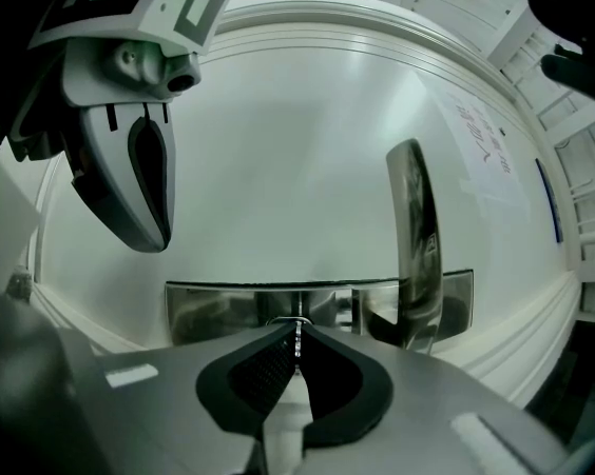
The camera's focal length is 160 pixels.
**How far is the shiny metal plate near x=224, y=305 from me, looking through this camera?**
~12.4 centimetres

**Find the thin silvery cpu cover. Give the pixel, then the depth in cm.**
I can't see the thin silvery cpu cover here.

